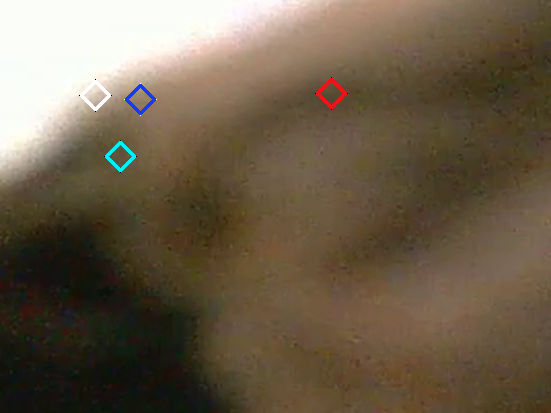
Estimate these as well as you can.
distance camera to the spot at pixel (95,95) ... 6 inches
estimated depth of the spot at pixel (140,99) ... 6 inches
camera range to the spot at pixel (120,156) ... 6 inches
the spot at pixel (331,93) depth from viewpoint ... 6 inches
